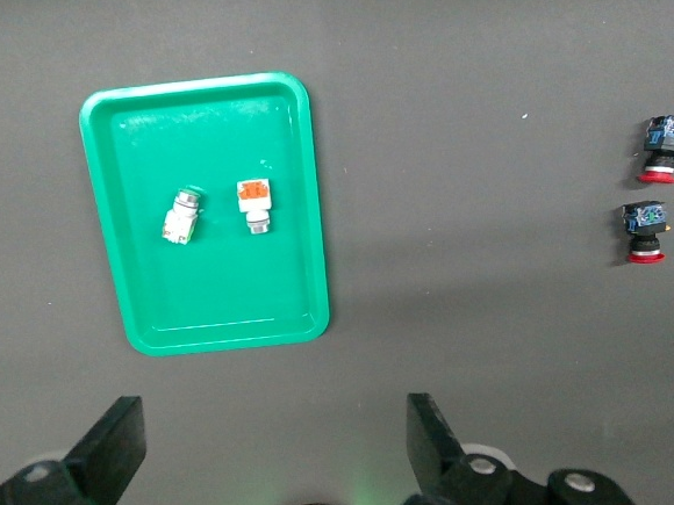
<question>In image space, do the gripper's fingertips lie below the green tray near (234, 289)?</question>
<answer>yes</answer>
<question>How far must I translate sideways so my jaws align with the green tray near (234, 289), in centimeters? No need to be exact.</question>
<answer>left: 8 cm</answer>
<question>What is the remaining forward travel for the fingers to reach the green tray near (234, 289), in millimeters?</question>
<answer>~430 mm</answer>
